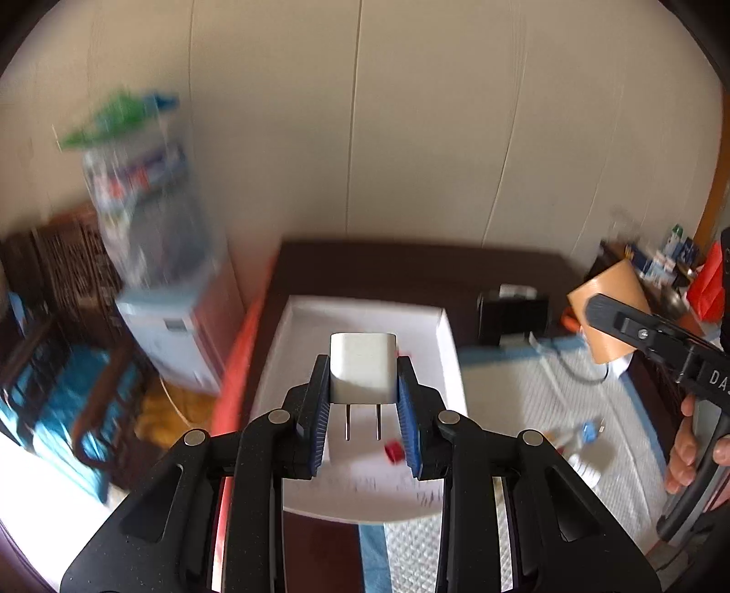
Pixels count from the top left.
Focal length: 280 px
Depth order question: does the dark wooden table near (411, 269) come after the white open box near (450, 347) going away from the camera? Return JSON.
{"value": true}
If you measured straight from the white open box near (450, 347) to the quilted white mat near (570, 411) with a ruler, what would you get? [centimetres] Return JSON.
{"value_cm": 24.4}
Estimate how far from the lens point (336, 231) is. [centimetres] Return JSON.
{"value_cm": 70.2}
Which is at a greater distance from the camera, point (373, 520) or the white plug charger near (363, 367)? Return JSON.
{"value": "point (373, 520)"}
